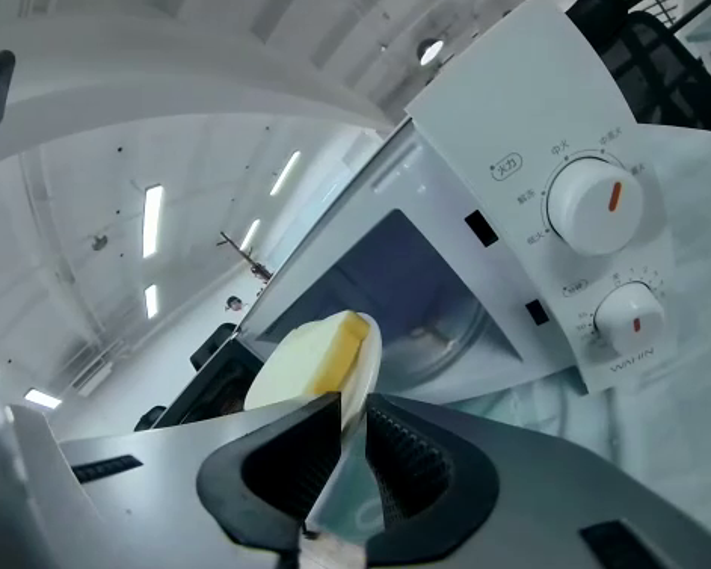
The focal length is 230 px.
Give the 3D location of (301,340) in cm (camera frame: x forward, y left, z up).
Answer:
(16.7, 4.1, -4.2)

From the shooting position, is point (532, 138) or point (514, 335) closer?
point (532, 138)

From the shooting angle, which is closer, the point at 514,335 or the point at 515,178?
the point at 515,178

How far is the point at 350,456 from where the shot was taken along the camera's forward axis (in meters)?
0.302

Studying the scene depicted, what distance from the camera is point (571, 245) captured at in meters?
0.074

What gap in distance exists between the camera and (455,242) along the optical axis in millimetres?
135

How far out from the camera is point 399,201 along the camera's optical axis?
0.433ft

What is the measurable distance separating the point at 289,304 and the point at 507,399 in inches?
9.58

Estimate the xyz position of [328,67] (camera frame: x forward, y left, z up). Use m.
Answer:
(2.710, 0.434, 3.362)

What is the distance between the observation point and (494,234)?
0.121 metres

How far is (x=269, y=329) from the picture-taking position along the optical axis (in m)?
0.282

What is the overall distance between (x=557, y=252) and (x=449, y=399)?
20.2cm

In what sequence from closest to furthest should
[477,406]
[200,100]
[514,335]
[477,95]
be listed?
[477,95] < [514,335] < [477,406] < [200,100]

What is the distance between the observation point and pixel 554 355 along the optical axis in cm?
15.0

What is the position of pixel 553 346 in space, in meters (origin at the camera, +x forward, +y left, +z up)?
(0.146, -0.158, -0.051)

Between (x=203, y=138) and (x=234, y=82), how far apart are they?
7.145ft

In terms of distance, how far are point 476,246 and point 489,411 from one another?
0.597 ft

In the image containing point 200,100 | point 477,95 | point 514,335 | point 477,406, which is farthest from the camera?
point 200,100

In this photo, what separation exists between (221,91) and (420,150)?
1.631m

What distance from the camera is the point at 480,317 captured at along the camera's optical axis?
0.802 ft

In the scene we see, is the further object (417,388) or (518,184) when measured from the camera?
(417,388)

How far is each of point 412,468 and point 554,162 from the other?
129mm

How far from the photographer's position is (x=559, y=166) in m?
0.066
